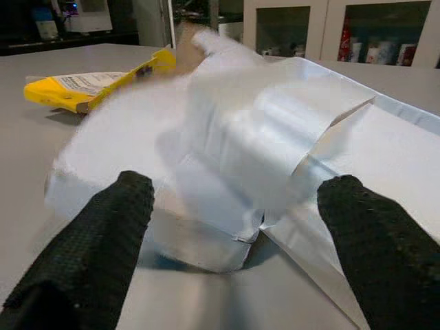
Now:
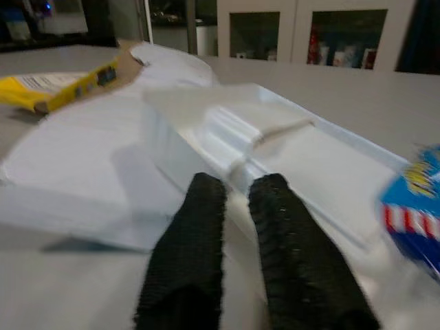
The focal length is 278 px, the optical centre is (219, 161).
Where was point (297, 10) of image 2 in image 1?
[328, 4]
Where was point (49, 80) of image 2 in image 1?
[86, 80]
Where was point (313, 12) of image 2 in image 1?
[347, 6]
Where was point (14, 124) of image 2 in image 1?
[55, 126]
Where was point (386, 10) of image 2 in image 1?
[428, 2]
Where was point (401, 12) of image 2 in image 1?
out of view
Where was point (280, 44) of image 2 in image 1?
[308, 40]
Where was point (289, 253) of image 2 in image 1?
on the gripper
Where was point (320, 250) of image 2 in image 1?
on the gripper
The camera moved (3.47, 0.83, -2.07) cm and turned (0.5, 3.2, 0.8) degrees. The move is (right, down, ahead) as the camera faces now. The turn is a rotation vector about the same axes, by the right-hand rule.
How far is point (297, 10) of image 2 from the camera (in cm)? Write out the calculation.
In image 1: (328, 4)
Lens distortion: small
With the camera's turn undone = (328, 4) rotated by (-0.5, -3.2, -0.8) degrees = (308, 9)
Shift in x = 308 - 297 = 11 px
Pixels from centre = 308 - 219 = 89 px
Depth = (focal length * move right - pixels from centre * move ahead) / shift = (278 * 3.47 - 89 * (-2.07)) / 11 = (964.66 - (-184.23)) / 11 = 1148.89 / 11 = 104.4 cm
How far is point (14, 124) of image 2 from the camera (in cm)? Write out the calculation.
In image 1: (55, 126)
Lens distortion: small
With the camera's turn undone = (55, 126) rotated by (-0.5, -3.2, -0.8) degrees = (33, 130)
Shift in x = 33 - 14 = 19 px
Pixels from centre = 33 - 219 = -186 px
Depth = (focal length * move right - pixels from centre * move ahead) / shift = (278 * 3.47 - (-186) * (-2.07)) / 19 = (964.66 - 385.02) / 19 = 579.64 / 19 = 30.5 cm
